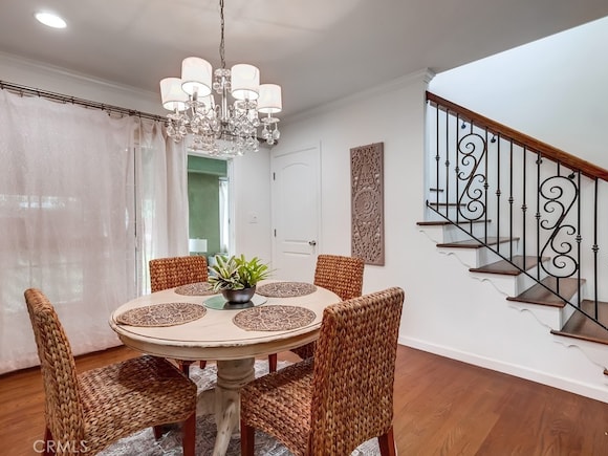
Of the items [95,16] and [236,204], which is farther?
[236,204]

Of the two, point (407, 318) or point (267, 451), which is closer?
point (267, 451)

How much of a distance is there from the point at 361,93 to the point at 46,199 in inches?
117

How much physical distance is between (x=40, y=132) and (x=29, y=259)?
3.33 ft

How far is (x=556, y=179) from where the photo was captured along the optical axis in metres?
2.85

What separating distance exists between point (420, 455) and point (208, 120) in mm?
2086

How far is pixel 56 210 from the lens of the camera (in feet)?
8.53

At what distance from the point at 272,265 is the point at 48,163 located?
2618mm

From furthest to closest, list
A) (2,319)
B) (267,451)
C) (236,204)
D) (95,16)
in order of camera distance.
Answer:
(236,204) → (2,319) → (95,16) → (267,451)

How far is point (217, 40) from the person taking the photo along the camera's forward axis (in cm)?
224

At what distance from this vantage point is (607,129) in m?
2.64

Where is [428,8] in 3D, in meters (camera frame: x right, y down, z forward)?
(0.76, -1.34, 1.94)

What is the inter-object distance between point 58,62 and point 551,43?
4.27 metres

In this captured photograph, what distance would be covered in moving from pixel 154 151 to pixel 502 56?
11.8ft

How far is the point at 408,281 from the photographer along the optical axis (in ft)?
9.76

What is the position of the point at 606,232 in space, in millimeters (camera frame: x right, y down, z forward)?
(2490, 34, 2623)

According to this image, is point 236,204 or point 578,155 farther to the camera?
point 236,204

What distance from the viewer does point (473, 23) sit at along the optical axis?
209cm

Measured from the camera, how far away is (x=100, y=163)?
9.24 feet

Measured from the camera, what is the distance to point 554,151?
7.47ft

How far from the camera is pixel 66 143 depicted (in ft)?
8.68

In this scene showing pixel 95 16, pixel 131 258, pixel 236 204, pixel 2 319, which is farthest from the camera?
pixel 236 204

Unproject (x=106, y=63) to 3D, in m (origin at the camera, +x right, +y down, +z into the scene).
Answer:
(-1.61, -1.34, 2.57)
